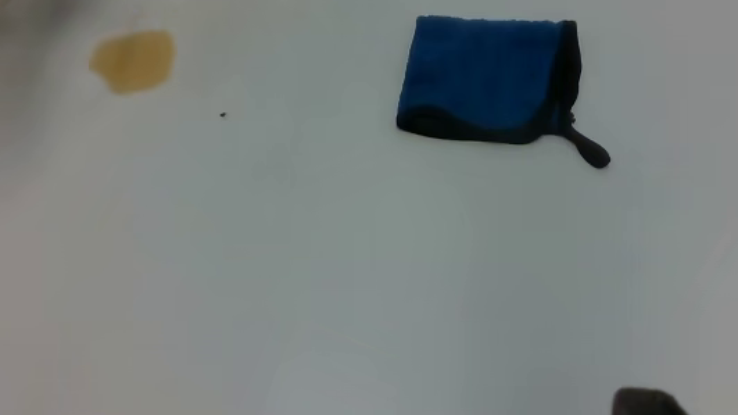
What's the minimum gripper opening that fits around the stain? Reply in plain English. A grasp on the stain requires a jaw opening of about 2.4 inches.
Length of the straight line joining the rag at column 491, row 79 and the stain at column 132, row 58? Reply in plain English. As the crow flies, the rag to the stain is 10.4 inches.
Say the depth of the stain. Reply in plain English. From where the picture was taken, the stain is about 24.6 inches away.
